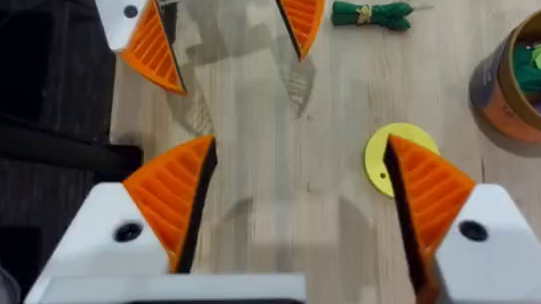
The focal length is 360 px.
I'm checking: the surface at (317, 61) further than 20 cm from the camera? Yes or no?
yes
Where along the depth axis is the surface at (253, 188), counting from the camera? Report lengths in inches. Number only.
17.0
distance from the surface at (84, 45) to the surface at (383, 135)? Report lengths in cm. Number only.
128.9
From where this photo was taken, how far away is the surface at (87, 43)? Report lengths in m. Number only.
1.353
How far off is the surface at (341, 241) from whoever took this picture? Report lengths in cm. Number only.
42.0
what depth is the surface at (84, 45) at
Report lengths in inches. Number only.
53.2
